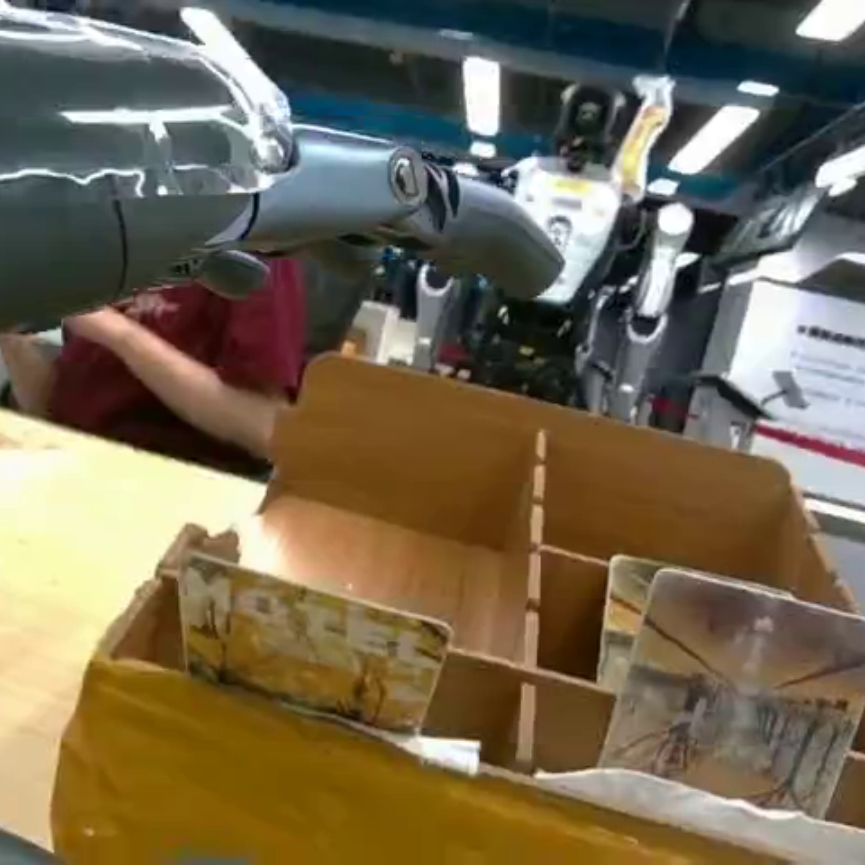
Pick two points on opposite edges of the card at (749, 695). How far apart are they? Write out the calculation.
True span ≈ 5.2 cm
Endpoints: (631, 662), (856, 726)
Span in pixels = √((856 − 631)² + (726 − 662)²) = 234 px
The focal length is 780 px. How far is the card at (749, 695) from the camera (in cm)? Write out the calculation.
Distance from the camera = focal length × true span / span in pixels = 780 × 5.2 / 234 = 17.3 cm
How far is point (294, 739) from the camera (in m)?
0.17
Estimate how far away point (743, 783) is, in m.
0.18
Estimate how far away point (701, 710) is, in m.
0.18
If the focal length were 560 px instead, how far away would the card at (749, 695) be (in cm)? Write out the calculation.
Distance from the camera = focal length × true span / span in pixels = 560 × 5.2 / 234 = 12.4 cm
